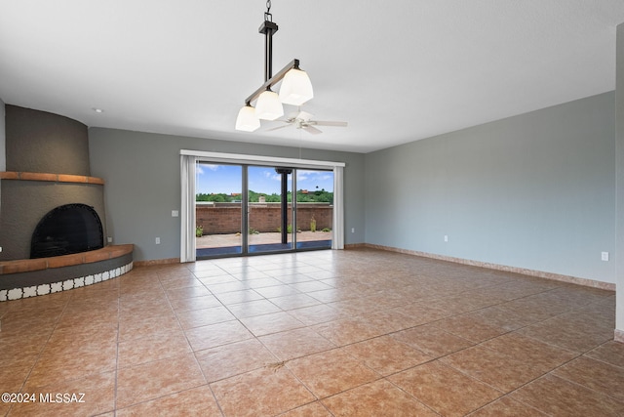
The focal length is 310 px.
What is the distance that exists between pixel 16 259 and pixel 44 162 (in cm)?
141

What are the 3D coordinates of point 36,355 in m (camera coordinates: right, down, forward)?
(-2.08, 1.11, 2.36)

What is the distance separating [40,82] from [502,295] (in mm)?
5991

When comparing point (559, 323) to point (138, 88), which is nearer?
point (559, 323)

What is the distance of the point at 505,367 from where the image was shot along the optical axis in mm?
2172

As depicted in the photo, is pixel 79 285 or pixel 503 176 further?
pixel 503 176

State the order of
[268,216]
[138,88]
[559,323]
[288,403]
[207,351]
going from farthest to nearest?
[268,216], [138,88], [559,323], [207,351], [288,403]

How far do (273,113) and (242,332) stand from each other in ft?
6.19

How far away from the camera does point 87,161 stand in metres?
5.35

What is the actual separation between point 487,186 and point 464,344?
12.4ft

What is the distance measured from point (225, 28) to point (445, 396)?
3.02 meters

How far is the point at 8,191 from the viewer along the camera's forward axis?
4.07 metres

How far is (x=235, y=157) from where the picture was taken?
6504 mm

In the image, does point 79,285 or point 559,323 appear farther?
point 79,285

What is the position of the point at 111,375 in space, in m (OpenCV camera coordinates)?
(-1.33, 1.11, 2.08)

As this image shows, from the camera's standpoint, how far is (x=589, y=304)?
3512 mm

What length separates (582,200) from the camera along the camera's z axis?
14.1ft

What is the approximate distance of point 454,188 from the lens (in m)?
6.06

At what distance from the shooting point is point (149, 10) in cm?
226

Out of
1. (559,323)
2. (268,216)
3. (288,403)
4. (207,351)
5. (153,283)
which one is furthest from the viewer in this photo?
(268,216)

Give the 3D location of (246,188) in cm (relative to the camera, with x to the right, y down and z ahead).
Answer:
(-142, -42, 674)

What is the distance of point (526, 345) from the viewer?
98.9 inches

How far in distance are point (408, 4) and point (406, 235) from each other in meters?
5.53
